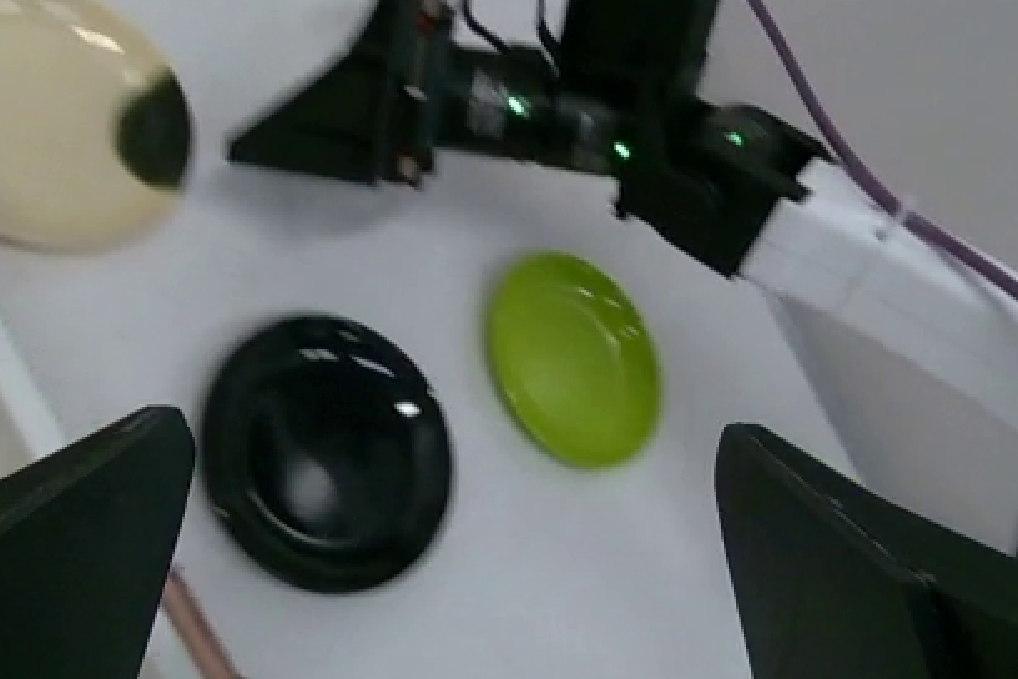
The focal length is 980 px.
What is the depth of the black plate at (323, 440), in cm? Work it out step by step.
Real span ≈ 14.5 cm
Opposite edges: (325, 318), (325, 590)
Span in the image = 590 - 318 = 272 px
Depth = focal length × real span / span in the image = 980 × 14.5 / 272 = 52.2 cm
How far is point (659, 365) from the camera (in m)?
0.699
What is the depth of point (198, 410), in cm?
49.1
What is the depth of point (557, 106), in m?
0.493
